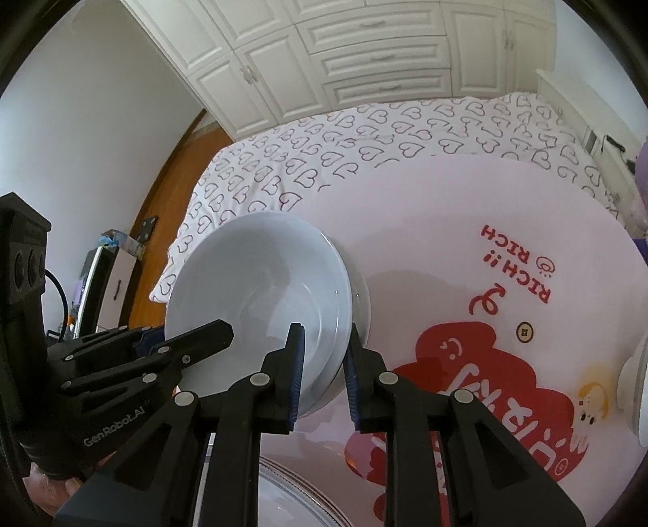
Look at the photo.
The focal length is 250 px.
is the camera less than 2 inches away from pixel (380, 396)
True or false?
false
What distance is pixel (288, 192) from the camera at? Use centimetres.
around 89 centimetres
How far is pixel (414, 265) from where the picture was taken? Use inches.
around 8 inches
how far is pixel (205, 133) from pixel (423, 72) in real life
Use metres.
around 2.11 metres
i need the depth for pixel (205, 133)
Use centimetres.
around 214 centimetres
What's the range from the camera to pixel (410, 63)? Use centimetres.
around 102 centimetres
